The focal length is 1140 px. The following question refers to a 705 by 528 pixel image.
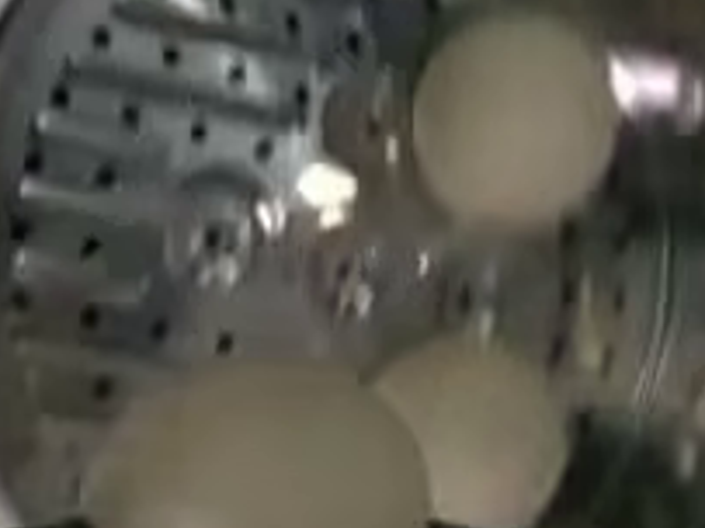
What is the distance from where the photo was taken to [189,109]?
0.388 meters

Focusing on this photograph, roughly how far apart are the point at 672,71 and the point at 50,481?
0.869ft

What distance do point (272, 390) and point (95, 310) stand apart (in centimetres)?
15.7

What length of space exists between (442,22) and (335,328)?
0.119 m

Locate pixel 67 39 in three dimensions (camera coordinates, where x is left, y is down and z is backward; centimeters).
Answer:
(9.5, -7.4, -36.9)

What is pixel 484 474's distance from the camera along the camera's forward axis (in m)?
0.386

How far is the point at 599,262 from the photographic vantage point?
45.7 centimetres

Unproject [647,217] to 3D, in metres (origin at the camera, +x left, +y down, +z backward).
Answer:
(-0.113, -0.018, -0.461)

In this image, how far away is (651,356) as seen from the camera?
1.487ft

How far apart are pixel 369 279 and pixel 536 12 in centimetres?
12.2

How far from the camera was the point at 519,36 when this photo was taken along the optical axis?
1.318ft

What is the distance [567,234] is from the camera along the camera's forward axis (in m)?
0.451

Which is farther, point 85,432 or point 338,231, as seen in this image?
point 338,231

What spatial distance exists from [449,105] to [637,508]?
0.507 ft

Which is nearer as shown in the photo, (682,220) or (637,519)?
(637,519)

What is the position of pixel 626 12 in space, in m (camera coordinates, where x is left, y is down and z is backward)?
(-0.097, -0.091, -0.428)

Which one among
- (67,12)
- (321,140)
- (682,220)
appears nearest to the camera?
(67,12)

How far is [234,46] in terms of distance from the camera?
0.394 meters

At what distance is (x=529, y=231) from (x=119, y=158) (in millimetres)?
160

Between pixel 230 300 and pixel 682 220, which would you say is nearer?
pixel 230 300

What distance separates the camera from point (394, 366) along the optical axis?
40.9 centimetres

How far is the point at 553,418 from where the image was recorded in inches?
15.81

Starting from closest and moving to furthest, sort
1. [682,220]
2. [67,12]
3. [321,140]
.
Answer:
[67,12] → [321,140] → [682,220]
